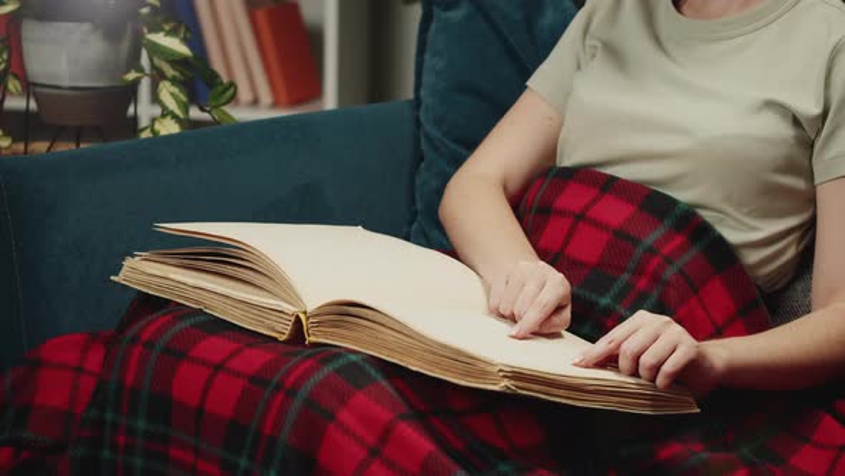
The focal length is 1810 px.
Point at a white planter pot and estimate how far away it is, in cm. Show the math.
Pixel: (79, 70)
Endpoints: (22, 45), (132, 93)
Size in pixels = √((132 - 22)² + (93 - 45)²) = 120 px
Actual size ≈ 16.0 cm
Distance = focal length · actual size / size in pixels = 1810 · 16.0 / 120 = 241.3 cm
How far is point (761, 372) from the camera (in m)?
1.426
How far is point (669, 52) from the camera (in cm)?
166.5
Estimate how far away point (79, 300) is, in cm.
163.8
